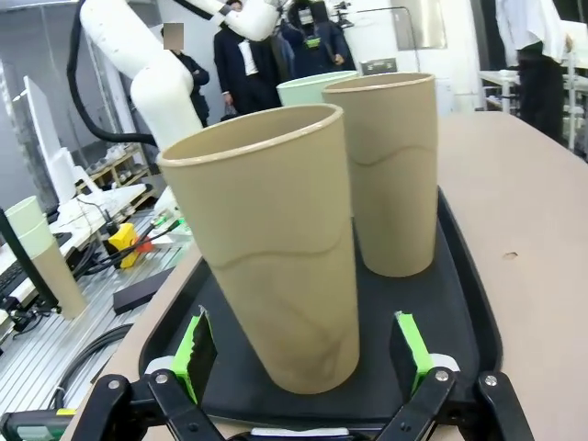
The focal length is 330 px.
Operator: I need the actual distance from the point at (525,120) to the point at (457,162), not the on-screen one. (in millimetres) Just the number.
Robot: 1841
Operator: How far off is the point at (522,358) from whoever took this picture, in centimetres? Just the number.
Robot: 17.2
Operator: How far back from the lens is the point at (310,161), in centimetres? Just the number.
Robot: 11.7
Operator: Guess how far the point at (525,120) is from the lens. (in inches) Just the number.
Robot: 67.4
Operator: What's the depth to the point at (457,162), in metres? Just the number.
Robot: 0.468
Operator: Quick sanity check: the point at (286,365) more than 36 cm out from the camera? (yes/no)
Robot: no
